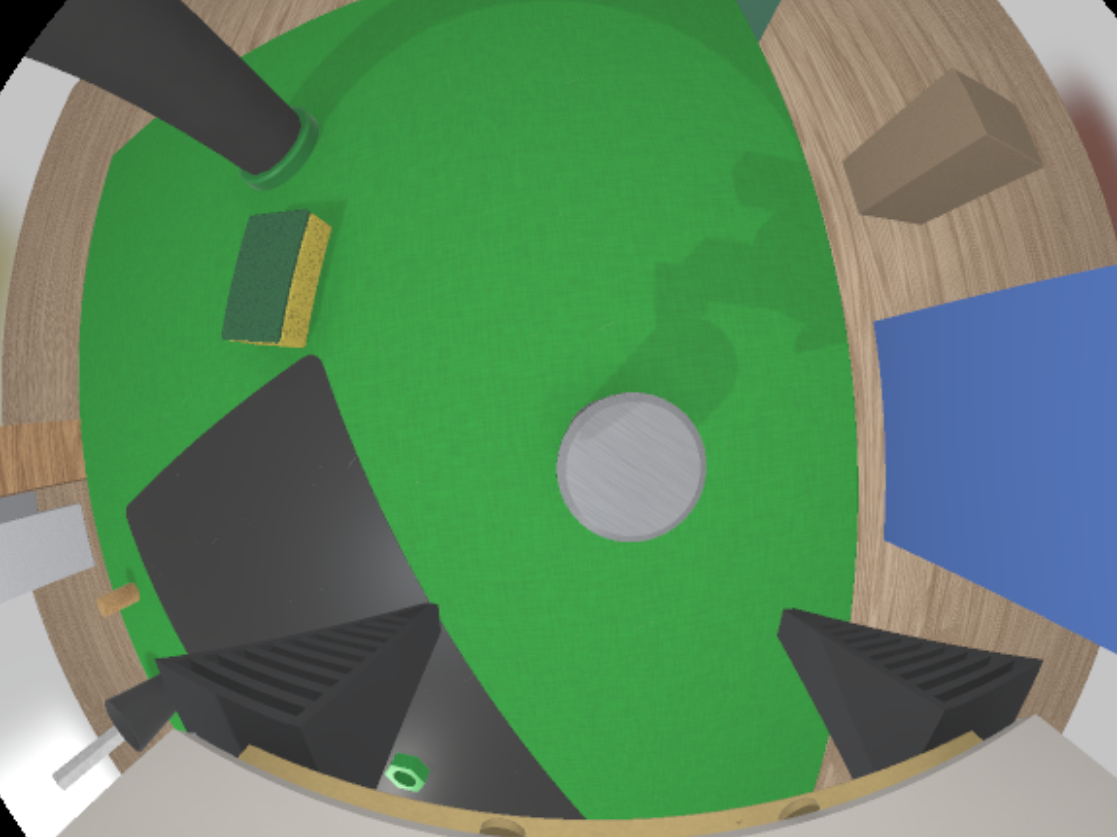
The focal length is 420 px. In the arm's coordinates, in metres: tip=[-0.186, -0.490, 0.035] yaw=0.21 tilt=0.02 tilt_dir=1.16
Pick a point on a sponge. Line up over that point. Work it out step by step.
Sponge: pixel (276, 278)
Going straight down, the gripper lands at: (598, 530)
Offset right in the image: about -0.242 m
Offset up in the image: about 0.146 m
Image right, in the arm's axes = (cos(yaw), sin(yaw)) = (cos(0.21), sin(0.21)) = (0.978, 0.208)
Image up, in the arm's axes = (-sin(yaw), cos(yaw)) = (-0.208, 0.978)
Move = offset right * image right + offset up * image up = -0.242 * (0.978, 0.208) + 0.146 * (-0.208, 0.978) = (-0.267, 0.092) m
Goal = tip + move = (-0.186, -0.490) + (-0.267, 0.092) = (-0.453, -0.398) m
Distance to move = sqrt((-0.267)^2 + 0.092^2) = 0.282 m
Lined up already (within 0.02 m)? 0.282 >= 0.02, so no
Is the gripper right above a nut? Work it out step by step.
Nut: pixel (410, 766)
Going straight down, the gripper lands at: (598, 530)
Offset right in the image: about -0.163 m
Offset up in the image: about -0.295 m
Image right, in the arm's axes = (cos(yaw), sin(yaw)) = (cos(0.21), sin(0.21)) = (0.978, 0.208)
Image up, in the arm's axes = (-sin(yaw), cos(yaw)) = (-0.208, 0.978)
Move = offset right * image right + offset up * image up = -0.163 * (0.978, 0.208) + (-0.295) * (-0.208, 0.978) = (-0.098, -0.322) m
Goal = tip + move = (-0.186, -0.490) + (-0.098, -0.322) = (-0.284, -0.812) m
Distance to move = sqrt((-0.098)^2 + (-0.322)^2) = 0.337 m
Lined up (within 0.02 m)? 0.337 >= 0.02, so no
